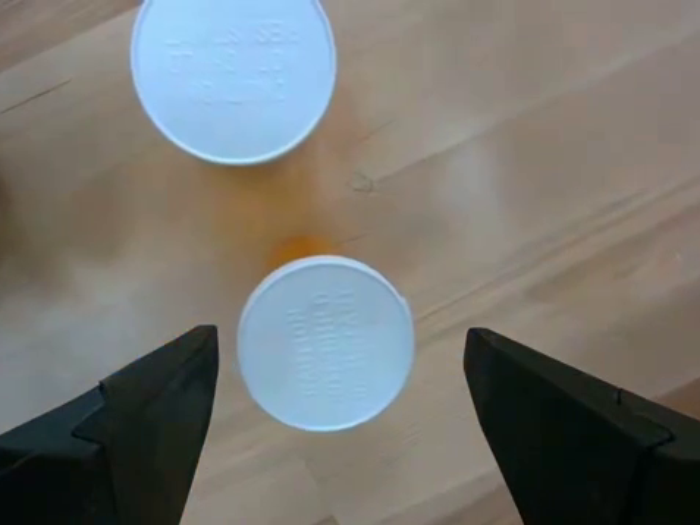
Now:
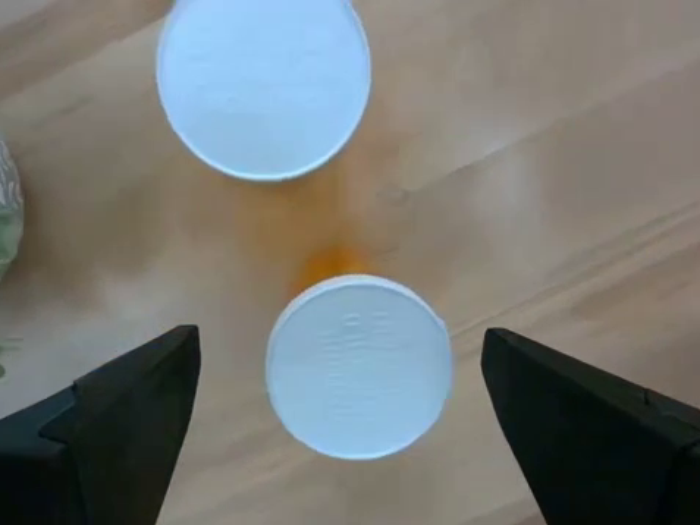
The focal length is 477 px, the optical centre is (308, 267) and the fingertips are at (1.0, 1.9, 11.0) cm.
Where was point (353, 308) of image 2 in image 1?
[321, 287]
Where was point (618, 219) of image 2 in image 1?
[570, 207]
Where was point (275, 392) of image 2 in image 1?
[245, 367]
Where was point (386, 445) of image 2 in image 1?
[350, 417]
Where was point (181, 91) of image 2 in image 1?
[156, 79]
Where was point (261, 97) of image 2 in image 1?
[233, 85]
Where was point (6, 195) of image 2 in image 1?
out of view
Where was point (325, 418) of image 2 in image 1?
[292, 391]
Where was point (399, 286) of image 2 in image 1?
[365, 266]
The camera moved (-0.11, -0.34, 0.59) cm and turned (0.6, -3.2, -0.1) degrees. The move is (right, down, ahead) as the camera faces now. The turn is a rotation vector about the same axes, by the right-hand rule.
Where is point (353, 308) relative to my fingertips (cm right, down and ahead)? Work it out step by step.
Same point in image 1: (321, 287)
Lens distortion: small
Corrected for the turn = (321, 287) rotated by (-0.6, 3.2, 0.1) degrees = (348, 292)
Parallax in y = 292 - 308 = -16 px
Pixels from centre = 292 - 267 = 25 px
Depth = (focal length · move down - pixels from centre · move ahead) / parallax = (477 · (-0.34) - 25 · 0.59) / (-16) = (-162.18 - 14.75) / (-16) = -176.93 / (-16) = 11.1 cm
Right of the camera = (x - centre x) · depth / focal length = (353 - 308) · 11.1 / 477 = 1.0 cm
Down from the camera = (y - centre y) · depth / focal length = (308 - 267) · 11.1 / 477 = 1.0 cm
From the fingertips = (right, down, depth) - fingertips = (1.0, 1.0, 11.1) - (1.0, 1.9, 11.0) = (0.0, -0.9, 0.1) cm
If I closed now, would that point be between the fingertips? yes
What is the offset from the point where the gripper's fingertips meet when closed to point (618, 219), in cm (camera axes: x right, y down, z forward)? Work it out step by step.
Same point in image 1: (570, 207)
Lens distortion: small, but there's too little parallax to triangulate reliably
Depth ≈ 16.8 cm
Right of the camera ≈ 11.1 cm
Down from the camera ≈ -1.7 cm
From the fingertips = (right, down, depth) - fingertips = (11.1, -1.7, 16.8) - (1.0, 1.9, 11.0) = (10.1, -3.6, 5.8) cm
If I closed now, would that point be between the fingertips? no
